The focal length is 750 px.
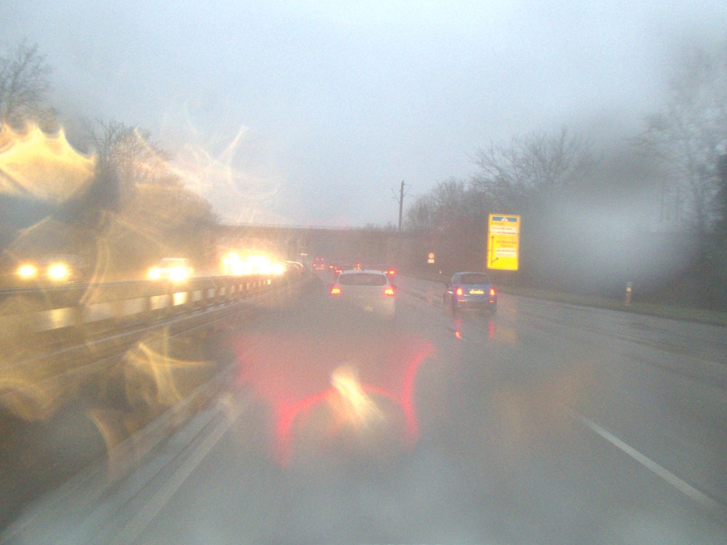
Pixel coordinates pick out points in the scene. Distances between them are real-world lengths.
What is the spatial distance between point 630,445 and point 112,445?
178 inches

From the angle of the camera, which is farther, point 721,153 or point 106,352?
point 721,153

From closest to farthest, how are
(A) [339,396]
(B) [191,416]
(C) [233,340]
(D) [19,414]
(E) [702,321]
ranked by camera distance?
(D) [19,414]
(B) [191,416]
(C) [233,340]
(A) [339,396]
(E) [702,321]

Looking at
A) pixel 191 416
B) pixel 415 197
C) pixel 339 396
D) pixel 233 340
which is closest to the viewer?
pixel 191 416

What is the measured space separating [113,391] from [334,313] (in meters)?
9.45

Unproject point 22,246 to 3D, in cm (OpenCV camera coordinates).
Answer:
(-2073, -152, 4609)

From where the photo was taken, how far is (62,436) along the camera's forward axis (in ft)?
20.8

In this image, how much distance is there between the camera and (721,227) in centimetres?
3249

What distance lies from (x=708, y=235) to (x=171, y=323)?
94.4 ft

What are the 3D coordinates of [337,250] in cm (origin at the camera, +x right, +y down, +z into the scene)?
(-62, -50, 1793)

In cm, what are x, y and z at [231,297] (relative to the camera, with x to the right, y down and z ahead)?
(-305, 56, 1742)

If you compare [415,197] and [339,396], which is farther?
[415,197]

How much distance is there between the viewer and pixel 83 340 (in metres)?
8.12

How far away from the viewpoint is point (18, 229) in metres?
45.9

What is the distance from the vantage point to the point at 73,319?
7.98 metres

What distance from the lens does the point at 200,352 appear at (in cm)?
1238

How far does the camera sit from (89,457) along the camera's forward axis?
5806 millimetres

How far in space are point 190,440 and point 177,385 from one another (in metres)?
2.49

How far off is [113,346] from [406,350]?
10.5m

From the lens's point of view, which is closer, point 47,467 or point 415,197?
point 47,467

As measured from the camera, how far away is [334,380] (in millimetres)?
17735

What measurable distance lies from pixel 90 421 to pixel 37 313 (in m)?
1.15

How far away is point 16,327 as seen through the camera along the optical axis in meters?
6.86
